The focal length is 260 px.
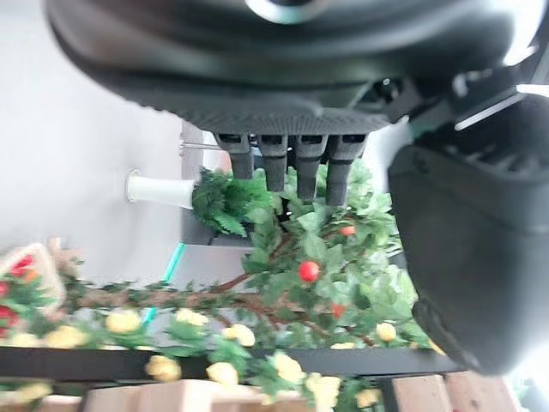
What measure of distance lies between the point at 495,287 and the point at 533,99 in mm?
40

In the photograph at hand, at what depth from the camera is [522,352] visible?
0.06 meters

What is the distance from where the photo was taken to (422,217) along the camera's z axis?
70mm

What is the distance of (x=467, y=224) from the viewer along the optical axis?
0.06 m

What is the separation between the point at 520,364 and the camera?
6.6 cm

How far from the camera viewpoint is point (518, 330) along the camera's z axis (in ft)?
0.20

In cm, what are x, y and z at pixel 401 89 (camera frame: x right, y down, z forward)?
(2.4, -2.6, 5.6)

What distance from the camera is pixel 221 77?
50 millimetres

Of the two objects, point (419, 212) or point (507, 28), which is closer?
point (507, 28)

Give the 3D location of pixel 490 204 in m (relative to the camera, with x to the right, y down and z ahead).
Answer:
(0.042, -0.002, 0.055)

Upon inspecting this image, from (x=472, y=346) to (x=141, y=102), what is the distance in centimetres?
10.4

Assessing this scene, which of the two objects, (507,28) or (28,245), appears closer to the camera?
(507,28)

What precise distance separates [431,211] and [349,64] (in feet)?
0.14

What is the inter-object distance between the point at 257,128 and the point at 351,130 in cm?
2.7

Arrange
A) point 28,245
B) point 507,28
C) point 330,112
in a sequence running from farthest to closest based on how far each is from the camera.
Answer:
point 28,245 → point 330,112 → point 507,28

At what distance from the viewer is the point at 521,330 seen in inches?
2.43

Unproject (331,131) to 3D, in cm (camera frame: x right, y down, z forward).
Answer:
(1.3, -2.5, 7.9)

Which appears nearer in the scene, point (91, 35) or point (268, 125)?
point (91, 35)

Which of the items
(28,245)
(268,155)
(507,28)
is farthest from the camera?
(28,245)

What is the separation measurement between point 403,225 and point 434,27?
0.05m

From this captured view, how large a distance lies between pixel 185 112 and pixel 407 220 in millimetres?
66

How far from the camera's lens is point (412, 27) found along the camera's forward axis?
0.04m

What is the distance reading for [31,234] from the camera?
3.241 ft
